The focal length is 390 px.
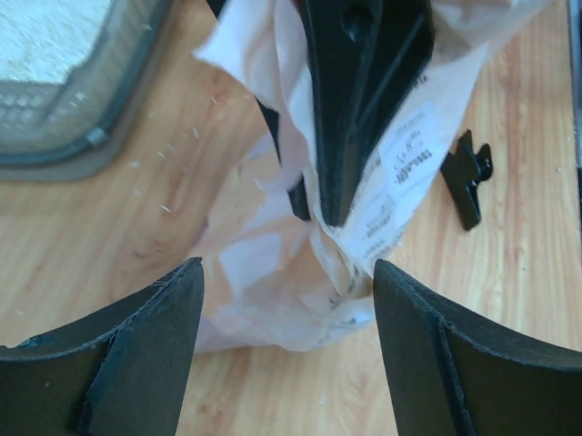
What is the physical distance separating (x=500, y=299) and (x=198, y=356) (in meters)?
0.249

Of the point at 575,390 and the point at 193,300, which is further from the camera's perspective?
the point at 193,300

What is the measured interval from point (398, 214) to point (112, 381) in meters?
0.140

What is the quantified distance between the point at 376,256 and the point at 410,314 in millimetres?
82

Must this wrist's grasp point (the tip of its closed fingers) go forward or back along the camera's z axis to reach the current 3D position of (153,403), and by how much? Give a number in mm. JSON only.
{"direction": "back", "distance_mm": 55}

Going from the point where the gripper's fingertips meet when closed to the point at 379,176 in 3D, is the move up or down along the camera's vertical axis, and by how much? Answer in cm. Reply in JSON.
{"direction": "up", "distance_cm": 3.6}

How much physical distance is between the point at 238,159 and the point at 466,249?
0.220m

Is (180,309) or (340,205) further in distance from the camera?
(340,205)

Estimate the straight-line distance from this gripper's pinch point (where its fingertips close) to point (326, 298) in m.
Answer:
0.033

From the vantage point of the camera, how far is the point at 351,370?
0.295 metres

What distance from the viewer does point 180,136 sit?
37.8 centimetres

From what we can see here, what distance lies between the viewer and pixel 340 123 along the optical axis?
116 millimetres

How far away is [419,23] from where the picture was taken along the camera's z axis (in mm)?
121

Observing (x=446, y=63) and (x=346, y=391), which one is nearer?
(x=446, y=63)

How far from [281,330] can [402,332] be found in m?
0.098

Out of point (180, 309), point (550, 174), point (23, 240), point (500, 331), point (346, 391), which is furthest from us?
point (550, 174)

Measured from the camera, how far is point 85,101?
29.1cm

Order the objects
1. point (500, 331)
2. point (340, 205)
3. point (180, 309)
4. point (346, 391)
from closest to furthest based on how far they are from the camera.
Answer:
point (500, 331)
point (180, 309)
point (340, 205)
point (346, 391)

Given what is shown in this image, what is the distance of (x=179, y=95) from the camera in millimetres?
399

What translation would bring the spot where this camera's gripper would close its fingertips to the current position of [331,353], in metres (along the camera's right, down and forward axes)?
(0.032, 0.085, 0.151)

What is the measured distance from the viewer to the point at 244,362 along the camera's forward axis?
0.294 metres

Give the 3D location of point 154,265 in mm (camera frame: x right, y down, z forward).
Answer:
(-113, 39, 322)

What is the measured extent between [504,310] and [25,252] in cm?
39.7

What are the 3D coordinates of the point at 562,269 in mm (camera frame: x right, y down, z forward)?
(237, 45, 339)

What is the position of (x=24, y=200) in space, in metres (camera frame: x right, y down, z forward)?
(-0.234, -0.015, 0.341)

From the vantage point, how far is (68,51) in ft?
1.318

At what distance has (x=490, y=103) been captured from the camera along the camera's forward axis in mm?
417
